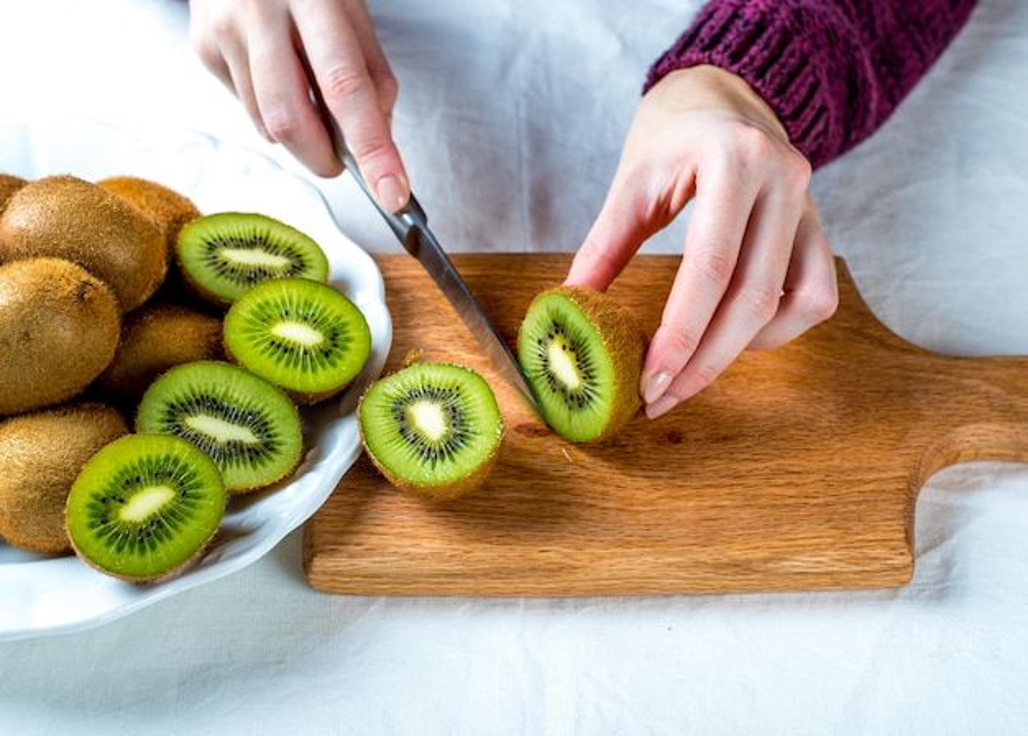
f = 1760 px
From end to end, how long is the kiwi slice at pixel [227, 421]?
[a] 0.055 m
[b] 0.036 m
a
